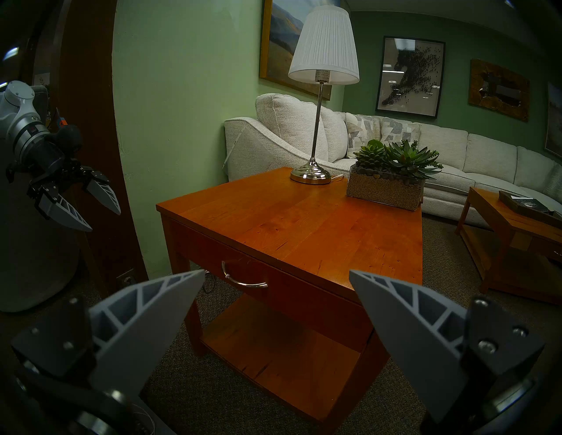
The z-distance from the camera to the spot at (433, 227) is 1.80m.
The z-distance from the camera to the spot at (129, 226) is 0.78m.
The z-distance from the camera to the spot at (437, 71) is 2.22m.
